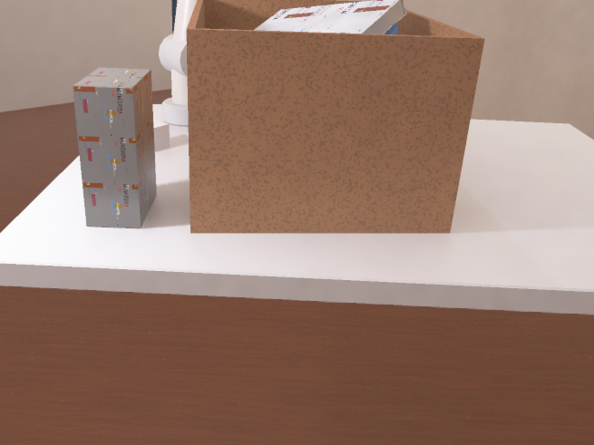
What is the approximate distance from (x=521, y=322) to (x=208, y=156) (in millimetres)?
1569

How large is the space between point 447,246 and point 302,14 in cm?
37.9

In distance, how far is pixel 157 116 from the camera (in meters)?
1.11

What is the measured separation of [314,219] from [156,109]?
23.20 inches

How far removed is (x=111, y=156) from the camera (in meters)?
0.64

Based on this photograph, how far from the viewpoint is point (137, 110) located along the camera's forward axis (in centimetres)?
63.6

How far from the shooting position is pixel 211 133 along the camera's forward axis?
629 mm

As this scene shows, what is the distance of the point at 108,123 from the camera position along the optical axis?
24.63 inches

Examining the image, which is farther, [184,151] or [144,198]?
[184,151]

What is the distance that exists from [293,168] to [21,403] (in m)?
1.17

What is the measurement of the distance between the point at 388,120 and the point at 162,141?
1.364 ft

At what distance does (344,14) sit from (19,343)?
137.3 centimetres

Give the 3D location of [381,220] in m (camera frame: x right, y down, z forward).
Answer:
(0.096, -0.002, 0.695)

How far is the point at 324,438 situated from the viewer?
1.43m

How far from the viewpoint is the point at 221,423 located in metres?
1.45

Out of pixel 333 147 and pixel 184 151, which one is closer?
pixel 333 147

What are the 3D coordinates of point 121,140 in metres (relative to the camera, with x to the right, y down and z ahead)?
(-0.186, -0.087, 0.633)

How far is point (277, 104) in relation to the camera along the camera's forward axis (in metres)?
0.62

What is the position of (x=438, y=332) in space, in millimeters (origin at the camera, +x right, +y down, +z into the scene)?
(428, 332, 1854)

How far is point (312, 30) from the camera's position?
76.6cm
